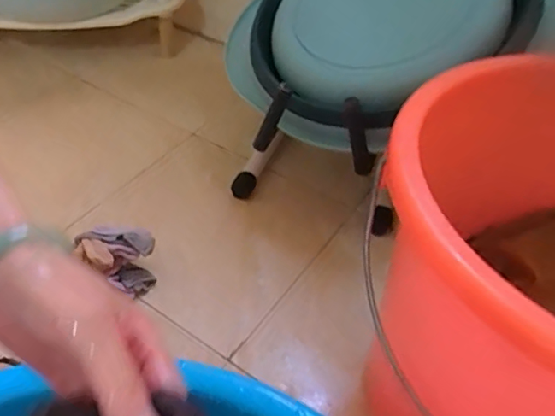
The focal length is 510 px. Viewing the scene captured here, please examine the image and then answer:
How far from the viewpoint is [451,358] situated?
0.402m

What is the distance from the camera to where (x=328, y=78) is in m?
0.615

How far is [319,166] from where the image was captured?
78.6 centimetres

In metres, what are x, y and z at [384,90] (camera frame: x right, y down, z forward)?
(0.113, -0.126, 0.572)

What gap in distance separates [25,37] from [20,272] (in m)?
0.966

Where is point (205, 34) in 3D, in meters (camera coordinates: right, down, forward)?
(-0.156, -0.372, 1.094)

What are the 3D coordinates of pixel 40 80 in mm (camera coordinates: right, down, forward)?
(-448, -241, 927)

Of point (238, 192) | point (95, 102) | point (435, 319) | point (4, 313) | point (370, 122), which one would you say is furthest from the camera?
point (95, 102)

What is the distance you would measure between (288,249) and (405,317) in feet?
0.912

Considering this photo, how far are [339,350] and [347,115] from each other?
0.862 feet

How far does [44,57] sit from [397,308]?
0.878m

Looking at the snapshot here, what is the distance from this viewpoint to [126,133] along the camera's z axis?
0.848m

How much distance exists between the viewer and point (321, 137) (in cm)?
62.3

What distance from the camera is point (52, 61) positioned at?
3.202 ft

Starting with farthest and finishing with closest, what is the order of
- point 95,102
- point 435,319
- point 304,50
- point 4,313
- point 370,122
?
point 95,102
point 304,50
point 370,122
point 435,319
point 4,313

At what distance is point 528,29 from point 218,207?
0.452 metres

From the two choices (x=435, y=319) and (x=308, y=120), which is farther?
(x=308, y=120)

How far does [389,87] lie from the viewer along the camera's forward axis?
0.571 m

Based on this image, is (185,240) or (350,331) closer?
(350,331)

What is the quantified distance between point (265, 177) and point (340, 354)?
30.7 cm

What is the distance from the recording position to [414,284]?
0.398 metres

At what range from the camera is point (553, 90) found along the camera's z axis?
0.463 metres
